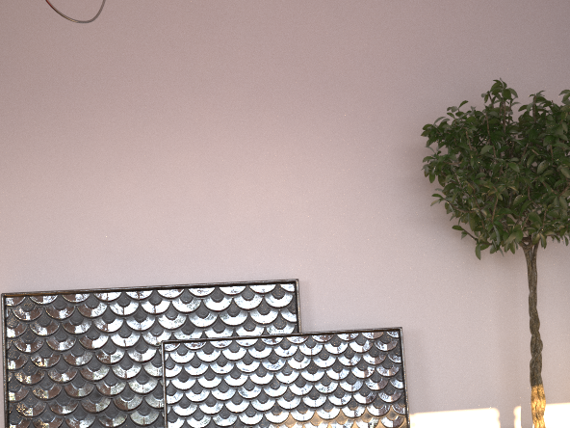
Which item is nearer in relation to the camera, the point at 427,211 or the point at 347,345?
the point at 347,345

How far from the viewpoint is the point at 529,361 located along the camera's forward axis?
3.86m

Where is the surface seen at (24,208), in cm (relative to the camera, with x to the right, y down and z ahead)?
(-111, -2, 365)

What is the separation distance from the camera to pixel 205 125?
12.4ft

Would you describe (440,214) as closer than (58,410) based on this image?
No

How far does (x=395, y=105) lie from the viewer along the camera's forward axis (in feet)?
12.7

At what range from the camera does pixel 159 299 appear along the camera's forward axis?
3.60 meters

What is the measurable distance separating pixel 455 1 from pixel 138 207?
172cm

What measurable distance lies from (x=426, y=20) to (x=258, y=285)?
1.43 meters

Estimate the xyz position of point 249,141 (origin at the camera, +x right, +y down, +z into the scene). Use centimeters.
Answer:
(-16, -32, 379)

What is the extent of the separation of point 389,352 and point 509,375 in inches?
25.1

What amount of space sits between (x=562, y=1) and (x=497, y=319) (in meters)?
1.51

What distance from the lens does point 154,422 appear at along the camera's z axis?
3.52 metres

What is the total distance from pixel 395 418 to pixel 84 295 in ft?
4.62

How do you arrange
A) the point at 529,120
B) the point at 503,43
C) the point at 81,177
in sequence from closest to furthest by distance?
the point at 529,120, the point at 81,177, the point at 503,43

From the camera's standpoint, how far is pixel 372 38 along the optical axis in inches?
153

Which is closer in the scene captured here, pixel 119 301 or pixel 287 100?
pixel 119 301

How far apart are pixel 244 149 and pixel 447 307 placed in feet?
3.79

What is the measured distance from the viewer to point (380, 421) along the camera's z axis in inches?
140

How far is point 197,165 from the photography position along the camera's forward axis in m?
3.75

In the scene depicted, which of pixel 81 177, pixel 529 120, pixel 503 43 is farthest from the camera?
pixel 503 43

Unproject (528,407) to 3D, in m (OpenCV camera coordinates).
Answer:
(1.11, 0.88, 3.84)

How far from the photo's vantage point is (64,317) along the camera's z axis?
354 centimetres
